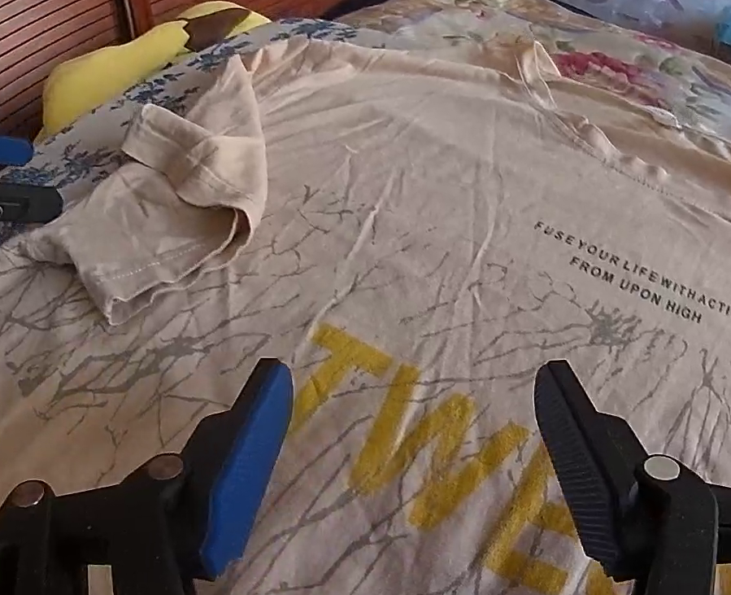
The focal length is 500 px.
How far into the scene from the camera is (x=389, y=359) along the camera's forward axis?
6.78 inches

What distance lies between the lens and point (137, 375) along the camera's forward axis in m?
0.170

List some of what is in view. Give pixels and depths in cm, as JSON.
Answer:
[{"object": "beige T-shirt", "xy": [498, 191], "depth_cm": 22.7}]

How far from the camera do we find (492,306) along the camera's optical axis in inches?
7.27

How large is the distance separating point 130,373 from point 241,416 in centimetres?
9.5

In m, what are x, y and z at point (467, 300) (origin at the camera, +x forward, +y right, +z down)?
(0.187, 0.038, 0.001)

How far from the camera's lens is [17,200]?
7.58 inches

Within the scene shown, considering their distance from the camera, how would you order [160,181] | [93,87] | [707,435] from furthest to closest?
1. [93,87]
2. [160,181]
3. [707,435]

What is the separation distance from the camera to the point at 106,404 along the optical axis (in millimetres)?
162

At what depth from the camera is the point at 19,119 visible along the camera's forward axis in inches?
24.08

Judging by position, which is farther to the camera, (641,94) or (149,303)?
(641,94)

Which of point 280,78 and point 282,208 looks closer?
point 282,208

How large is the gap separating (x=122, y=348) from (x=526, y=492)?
15.0 centimetres

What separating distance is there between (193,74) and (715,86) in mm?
1082

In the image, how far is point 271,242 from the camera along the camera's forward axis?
0.691ft

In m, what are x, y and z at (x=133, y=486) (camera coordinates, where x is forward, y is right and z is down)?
(0.078, -0.041, 0.034)

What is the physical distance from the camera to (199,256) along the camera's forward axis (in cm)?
20.6

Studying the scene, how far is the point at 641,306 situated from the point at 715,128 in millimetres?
863
